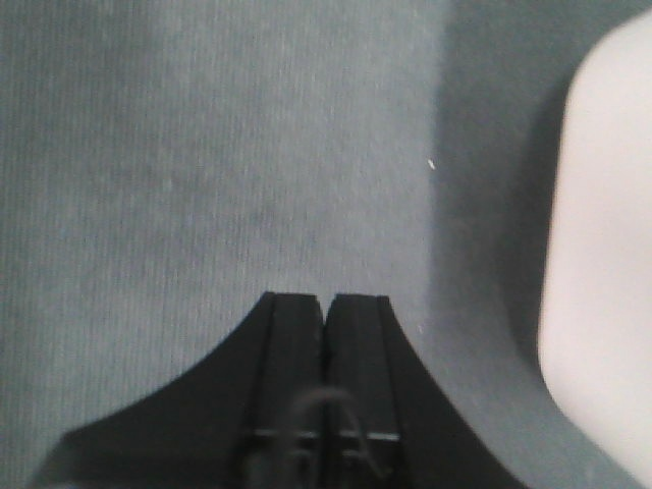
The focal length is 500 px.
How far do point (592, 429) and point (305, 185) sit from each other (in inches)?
5.97

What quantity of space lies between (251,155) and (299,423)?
148 mm

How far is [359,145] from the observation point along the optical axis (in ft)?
0.720

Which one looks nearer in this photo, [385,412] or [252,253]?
[385,412]

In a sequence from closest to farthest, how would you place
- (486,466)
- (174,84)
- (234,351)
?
(486,466)
(234,351)
(174,84)

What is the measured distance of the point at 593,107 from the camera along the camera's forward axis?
202 mm

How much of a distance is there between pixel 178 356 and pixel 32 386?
62mm

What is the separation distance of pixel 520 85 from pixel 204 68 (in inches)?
5.61

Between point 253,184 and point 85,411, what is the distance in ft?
0.372

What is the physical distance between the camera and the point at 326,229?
222 millimetres

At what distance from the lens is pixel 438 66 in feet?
0.737

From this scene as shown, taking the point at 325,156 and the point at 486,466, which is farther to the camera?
the point at 325,156

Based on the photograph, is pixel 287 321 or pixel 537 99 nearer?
pixel 287 321

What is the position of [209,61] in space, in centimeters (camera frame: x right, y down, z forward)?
(-4.1, -6.3, 20.0)

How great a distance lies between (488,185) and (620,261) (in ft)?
0.216

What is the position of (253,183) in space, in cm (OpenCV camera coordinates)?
(-2.6, -1.6, 21.3)

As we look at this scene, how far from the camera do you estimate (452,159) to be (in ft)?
0.751

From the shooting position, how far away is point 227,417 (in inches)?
2.63

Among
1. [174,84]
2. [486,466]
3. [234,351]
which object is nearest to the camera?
[486,466]

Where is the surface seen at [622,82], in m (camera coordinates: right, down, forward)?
(0.115, -0.053, 0.190)

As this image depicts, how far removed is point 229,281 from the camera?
21.5 centimetres

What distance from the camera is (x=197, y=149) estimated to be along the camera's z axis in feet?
0.676

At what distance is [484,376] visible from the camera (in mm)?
239
